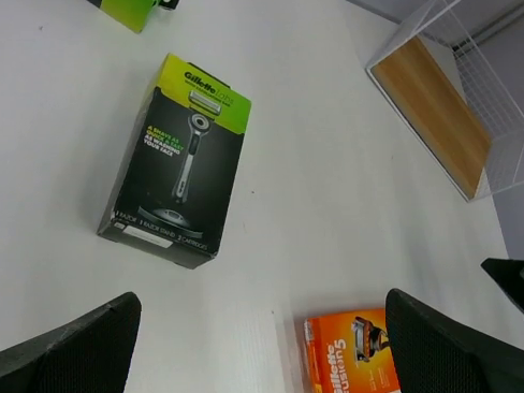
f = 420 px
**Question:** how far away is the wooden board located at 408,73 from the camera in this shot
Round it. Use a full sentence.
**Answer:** From the viewpoint of this photo, the wooden board located at 408,73 is 72 cm away.

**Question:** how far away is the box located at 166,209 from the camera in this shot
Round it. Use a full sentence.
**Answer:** From the viewpoint of this photo, the box located at 166,209 is 36 cm away.

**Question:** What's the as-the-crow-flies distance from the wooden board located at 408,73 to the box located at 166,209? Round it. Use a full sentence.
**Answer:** From the wooden board located at 408,73 to the box located at 166,209 it is 56 cm.

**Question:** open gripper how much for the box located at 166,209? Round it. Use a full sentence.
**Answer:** The real-world width of the box located at 166,209 is close to 10 cm.

